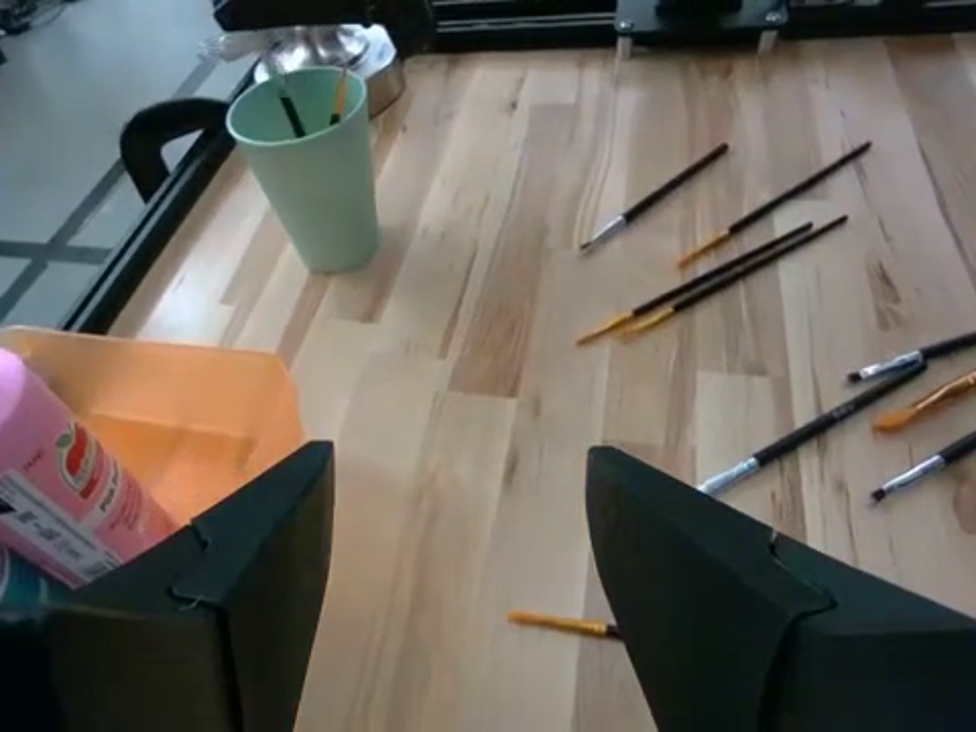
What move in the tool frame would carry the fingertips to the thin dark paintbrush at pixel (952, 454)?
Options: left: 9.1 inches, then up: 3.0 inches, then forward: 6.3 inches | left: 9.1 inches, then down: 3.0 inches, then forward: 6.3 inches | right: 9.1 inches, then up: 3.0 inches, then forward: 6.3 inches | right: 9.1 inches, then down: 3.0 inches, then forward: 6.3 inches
right: 9.1 inches, then down: 3.0 inches, then forward: 6.3 inches
